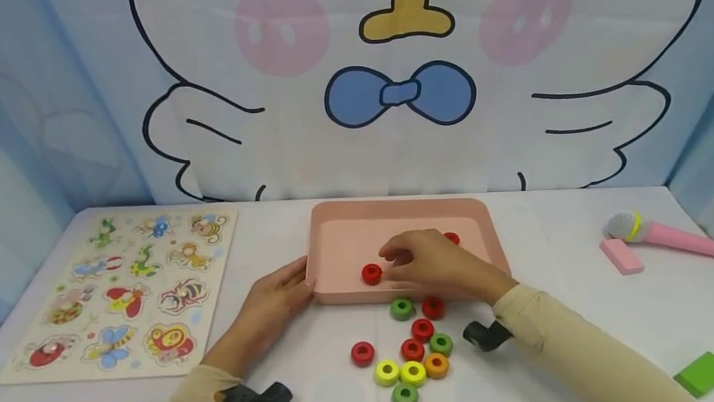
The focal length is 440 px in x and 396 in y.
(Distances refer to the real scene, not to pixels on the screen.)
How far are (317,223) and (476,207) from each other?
0.242 m

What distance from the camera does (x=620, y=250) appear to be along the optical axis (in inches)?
24.63

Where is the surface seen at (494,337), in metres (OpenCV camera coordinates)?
(0.150, 0.163, 0.472)

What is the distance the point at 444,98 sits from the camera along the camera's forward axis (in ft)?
2.061

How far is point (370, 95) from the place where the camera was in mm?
615

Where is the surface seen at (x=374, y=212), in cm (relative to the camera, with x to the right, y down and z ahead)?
(2.6, 1.9, 65.5)

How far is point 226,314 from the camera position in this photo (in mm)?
569

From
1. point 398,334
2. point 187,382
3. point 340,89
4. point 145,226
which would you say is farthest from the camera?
point 145,226

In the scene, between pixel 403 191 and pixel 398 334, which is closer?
pixel 398 334

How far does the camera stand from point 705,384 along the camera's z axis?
0.476 m

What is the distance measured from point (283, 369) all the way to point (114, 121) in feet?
1.411

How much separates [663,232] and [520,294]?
1.098ft

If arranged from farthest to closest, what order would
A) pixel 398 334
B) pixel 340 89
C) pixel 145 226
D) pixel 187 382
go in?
pixel 145 226, pixel 340 89, pixel 398 334, pixel 187 382

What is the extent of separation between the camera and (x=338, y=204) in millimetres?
655

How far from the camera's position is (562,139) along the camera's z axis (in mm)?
680

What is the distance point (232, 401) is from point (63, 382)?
20.9 cm

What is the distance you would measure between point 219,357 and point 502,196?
51.7 cm

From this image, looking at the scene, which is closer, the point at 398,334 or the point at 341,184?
the point at 398,334

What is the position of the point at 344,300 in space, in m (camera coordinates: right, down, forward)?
(-0.015, 0.142, 0.569)

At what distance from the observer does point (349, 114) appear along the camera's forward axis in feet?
2.077

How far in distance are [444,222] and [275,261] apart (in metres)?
0.259

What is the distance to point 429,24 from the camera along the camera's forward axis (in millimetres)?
556

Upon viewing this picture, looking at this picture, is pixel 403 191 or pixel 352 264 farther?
pixel 403 191
